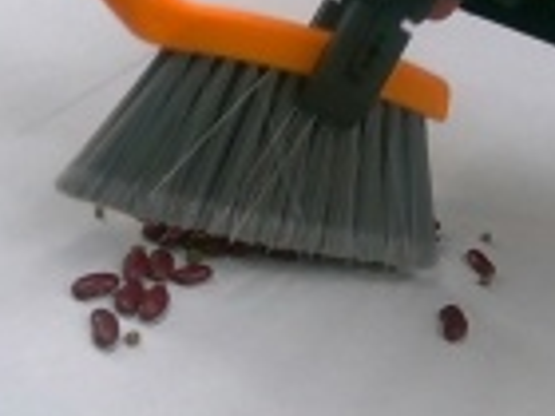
Q: How far away does point x=358, y=73 sit from the point where this was shot? No need to be exact.
A: Approx. 29 cm.
Q: What's the distance to point x=208, y=53 from the camera position? No need to be exact.
A: Approx. 29 cm.
Q: What distance separates point x=41, y=263 from the camera? No need to be exact.
A: Approx. 29 cm.
Q: point x=342, y=192 vs point x=116, y=354, which is further away
A: Point x=342, y=192.
Q: Quick one: depth of point x=188, y=326? No need to be exact.
A: Approx. 29 cm.
Q: How far from the camera would you say point x=386, y=9 is? No need to be exact.
A: Approx. 28 cm.
